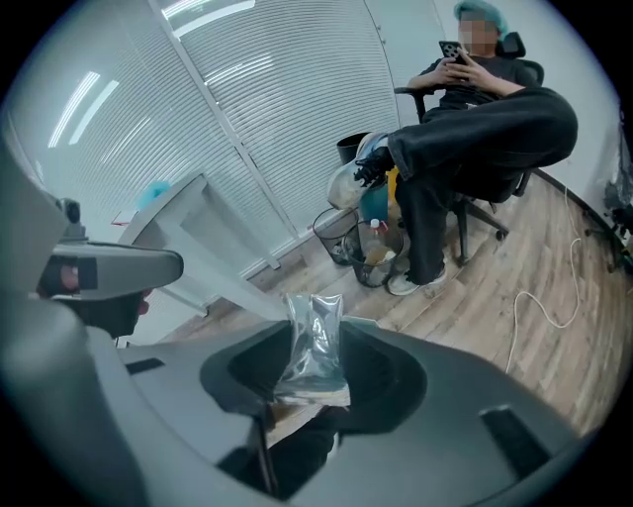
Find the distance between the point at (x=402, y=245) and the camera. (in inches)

20.3

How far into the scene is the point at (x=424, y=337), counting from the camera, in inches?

19.0

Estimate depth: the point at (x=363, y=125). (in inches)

29.7

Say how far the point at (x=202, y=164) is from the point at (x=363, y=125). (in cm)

94.9

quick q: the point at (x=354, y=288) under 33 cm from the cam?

no

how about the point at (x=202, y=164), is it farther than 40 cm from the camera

yes

